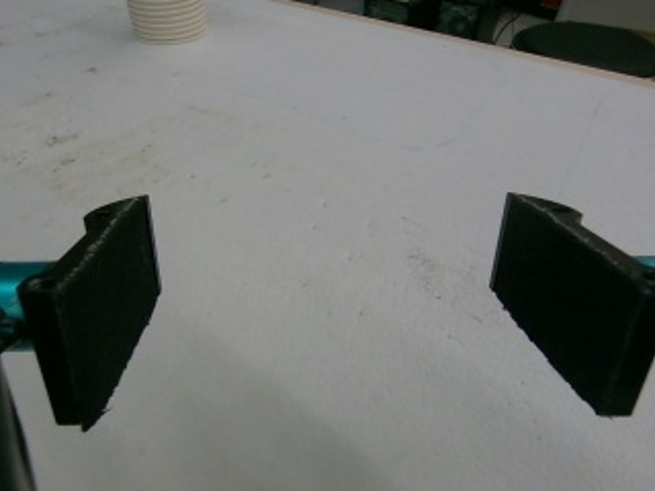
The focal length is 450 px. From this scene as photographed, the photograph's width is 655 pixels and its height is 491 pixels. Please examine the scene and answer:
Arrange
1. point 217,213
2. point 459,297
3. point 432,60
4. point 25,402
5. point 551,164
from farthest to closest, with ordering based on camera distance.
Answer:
point 432,60, point 551,164, point 217,213, point 459,297, point 25,402

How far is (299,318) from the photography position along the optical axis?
7.51 inches

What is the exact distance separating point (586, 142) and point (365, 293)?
0.207 meters

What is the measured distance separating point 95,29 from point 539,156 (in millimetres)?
432

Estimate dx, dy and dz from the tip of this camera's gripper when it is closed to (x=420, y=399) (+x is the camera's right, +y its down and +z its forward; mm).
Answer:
(35, 51, 55)

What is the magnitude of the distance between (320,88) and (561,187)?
0.611ft

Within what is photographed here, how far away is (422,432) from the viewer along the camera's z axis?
0.522 feet

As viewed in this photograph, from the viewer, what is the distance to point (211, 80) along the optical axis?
0.355 m

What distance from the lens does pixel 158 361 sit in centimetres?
17.2

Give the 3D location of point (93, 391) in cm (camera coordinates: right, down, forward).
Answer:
(-4.1, 2.5, 7.4)

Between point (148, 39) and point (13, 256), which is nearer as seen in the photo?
point (13, 256)

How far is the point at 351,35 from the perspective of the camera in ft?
1.431

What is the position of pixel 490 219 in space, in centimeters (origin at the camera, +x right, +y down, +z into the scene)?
(8.6, -1.4, 24.4)

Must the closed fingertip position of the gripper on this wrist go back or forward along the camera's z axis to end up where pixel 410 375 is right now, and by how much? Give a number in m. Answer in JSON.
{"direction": "forward", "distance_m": 0.062}

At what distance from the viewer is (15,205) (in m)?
0.234

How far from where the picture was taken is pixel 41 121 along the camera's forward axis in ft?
0.983

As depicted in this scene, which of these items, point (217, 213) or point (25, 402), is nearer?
point (25, 402)

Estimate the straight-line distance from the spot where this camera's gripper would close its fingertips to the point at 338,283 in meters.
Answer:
0.095

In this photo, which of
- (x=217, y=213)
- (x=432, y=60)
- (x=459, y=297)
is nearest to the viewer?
(x=459, y=297)

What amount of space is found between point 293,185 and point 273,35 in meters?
0.246

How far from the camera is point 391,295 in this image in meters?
0.203

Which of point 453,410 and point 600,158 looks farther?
point 600,158

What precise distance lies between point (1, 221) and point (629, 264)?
10.57 inches

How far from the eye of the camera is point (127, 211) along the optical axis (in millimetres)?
92

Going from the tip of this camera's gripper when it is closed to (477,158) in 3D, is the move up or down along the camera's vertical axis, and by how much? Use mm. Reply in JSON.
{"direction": "up", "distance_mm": 61}

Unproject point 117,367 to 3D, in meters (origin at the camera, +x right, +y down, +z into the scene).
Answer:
(-0.041, 0.024, 0.083)

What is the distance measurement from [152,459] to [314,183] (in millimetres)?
166
